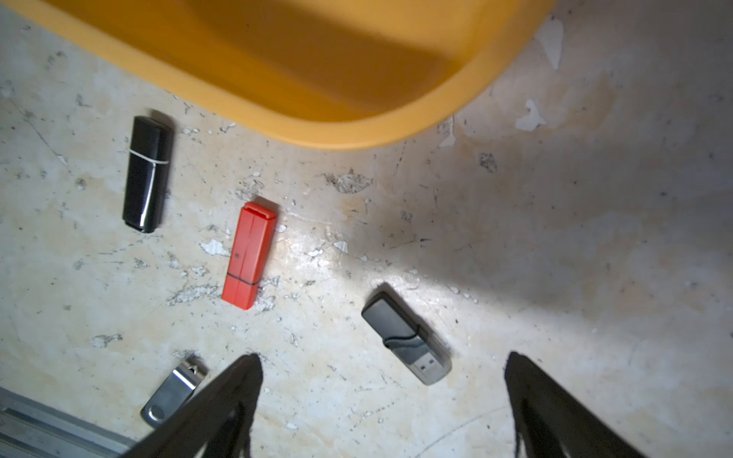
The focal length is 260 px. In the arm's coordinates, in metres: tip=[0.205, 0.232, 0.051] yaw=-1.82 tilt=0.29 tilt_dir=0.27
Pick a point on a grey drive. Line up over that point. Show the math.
Grey drive: at (407, 337)
Going straight down, the gripper lands at: (383, 315)
Error right in the picture ≈ 0.012 m
Error up in the picture ≈ -0.011 m
Picture right, in the arm's axes = (cos(yaw), sin(yaw)) = (cos(-1.82), sin(-1.82)) = (-0.247, -0.969)
Picture up, in the arm's axes = (-sin(yaw), cos(yaw)) = (0.969, -0.247)
Move = error right × picture right + error up × picture up = 0.012 × (-0.247, -0.969) + (-0.011) × (0.969, -0.247) = (-0.014, -0.009) m
New position = tip + move = (0.205, 0.232) + (-0.014, -0.009) = (0.191, 0.223) m
Distance to move = √((-0.014)² + (-0.009)²) = 0.017 m
Already lined up (within 0.02 m)? 0.017 < 0.02, so yes
